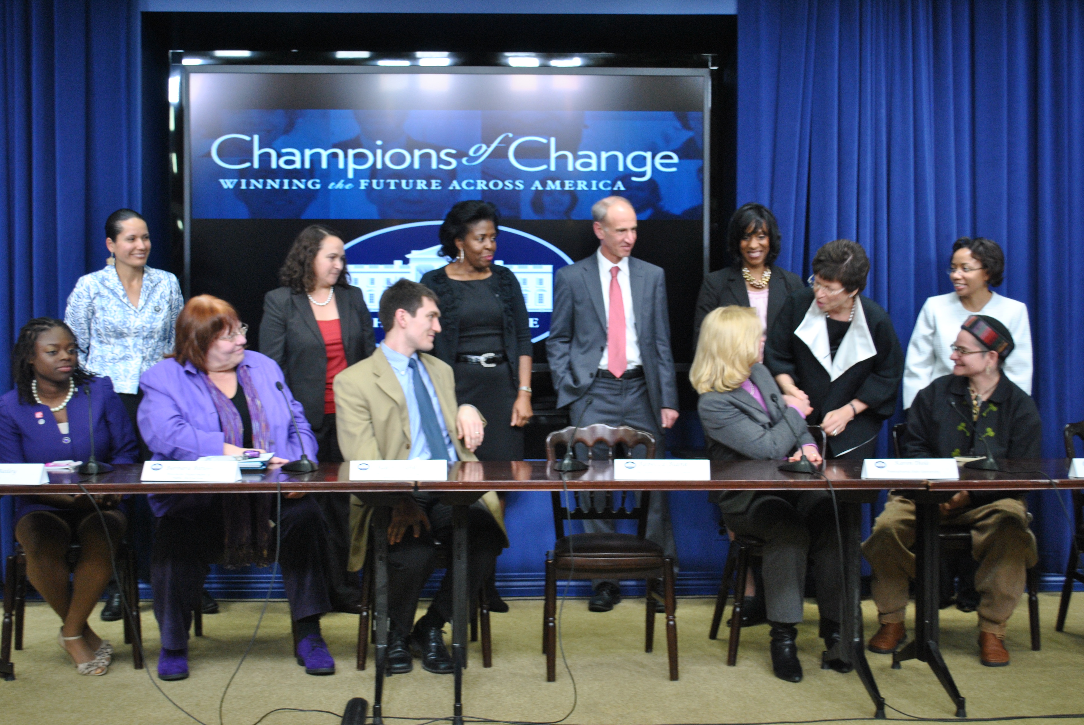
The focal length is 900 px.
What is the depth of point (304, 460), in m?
2.61
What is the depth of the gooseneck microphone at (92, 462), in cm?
261.5
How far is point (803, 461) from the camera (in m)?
2.61
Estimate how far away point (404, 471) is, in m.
2.50
